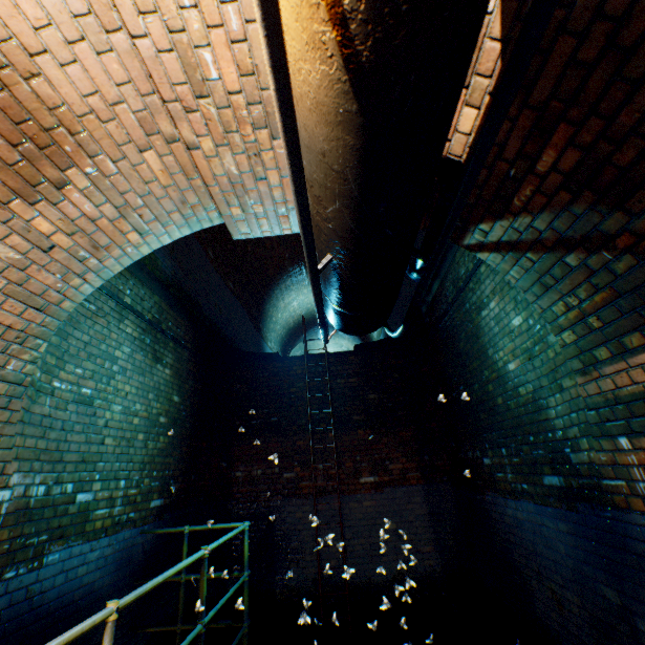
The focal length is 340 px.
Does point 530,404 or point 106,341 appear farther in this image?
point 106,341

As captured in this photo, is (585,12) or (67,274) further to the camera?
(67,274)

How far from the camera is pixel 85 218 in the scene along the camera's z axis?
7.64 ft

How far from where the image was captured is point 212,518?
19.7 ft

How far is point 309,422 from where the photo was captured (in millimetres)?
6419

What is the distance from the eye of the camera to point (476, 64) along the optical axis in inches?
63.7

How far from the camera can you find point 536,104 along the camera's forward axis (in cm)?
162

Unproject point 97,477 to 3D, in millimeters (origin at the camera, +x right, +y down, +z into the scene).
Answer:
(-2442, 1681, 3626)

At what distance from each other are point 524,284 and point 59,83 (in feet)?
10.2

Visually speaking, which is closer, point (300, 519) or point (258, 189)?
point (258, 189)

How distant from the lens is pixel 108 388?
3.94m

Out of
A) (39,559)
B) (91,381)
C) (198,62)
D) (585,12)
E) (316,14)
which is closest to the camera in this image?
(316,14)

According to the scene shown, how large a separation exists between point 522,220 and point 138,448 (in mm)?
4910

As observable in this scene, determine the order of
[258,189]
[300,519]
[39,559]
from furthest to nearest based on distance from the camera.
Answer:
[300,519] > [39,559] > [258,189]

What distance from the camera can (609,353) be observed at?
216 cm

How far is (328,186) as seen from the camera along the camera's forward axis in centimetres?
107

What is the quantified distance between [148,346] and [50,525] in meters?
2.37

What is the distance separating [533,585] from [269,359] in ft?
17.5

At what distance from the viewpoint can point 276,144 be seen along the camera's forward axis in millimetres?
2161

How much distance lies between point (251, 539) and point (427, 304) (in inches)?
211

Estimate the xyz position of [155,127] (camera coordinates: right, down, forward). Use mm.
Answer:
(-1043, -1217, 2067)

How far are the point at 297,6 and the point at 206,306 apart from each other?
7.07 metres

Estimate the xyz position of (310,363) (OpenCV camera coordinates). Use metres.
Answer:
(-0.25, 0.87, 7.15)
